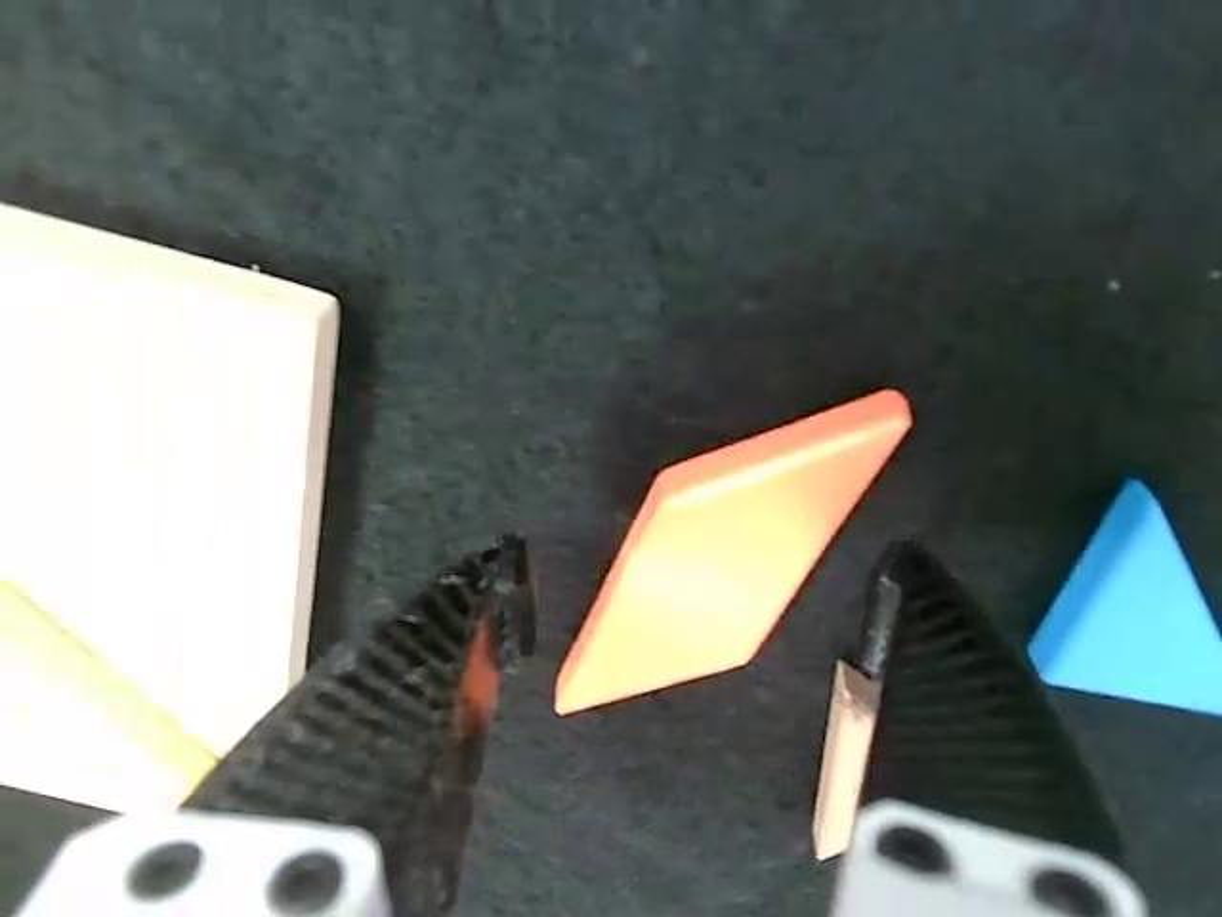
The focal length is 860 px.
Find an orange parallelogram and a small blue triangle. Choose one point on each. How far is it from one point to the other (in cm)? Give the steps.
Orange parallelogram: pixel (736, 520), depth ≈ 12.3 cm
Small blue triangle: pixel (1127, 631), depth ≈ 12.9 cm
Offset in the image plane ≈ 6.1 cm
Depth offset = 12.9 - 12.3 = 0.6 cm
Straight-line distance = √(offset in the image plane² + depth offset²) = √(6.1² + 0.6²) = 6.1 cm
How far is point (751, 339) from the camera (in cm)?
11.6
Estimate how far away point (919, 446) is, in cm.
12.4
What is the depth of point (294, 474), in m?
0.13
